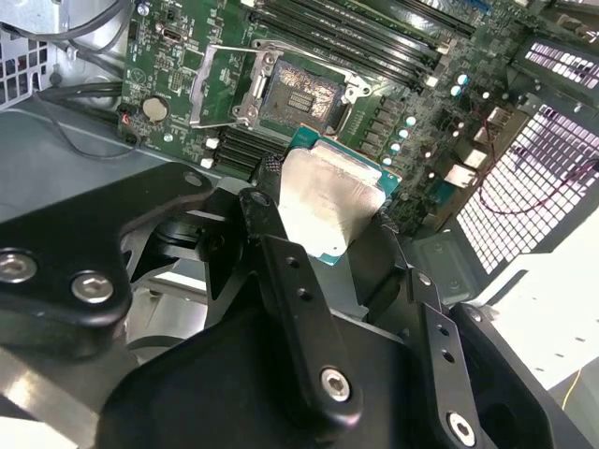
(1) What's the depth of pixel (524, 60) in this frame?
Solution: 274 millimetres
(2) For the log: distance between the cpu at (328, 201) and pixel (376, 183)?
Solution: 21 millimetres
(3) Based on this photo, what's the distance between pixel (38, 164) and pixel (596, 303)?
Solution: 613 millimetres
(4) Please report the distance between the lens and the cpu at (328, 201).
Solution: 144 millimetres
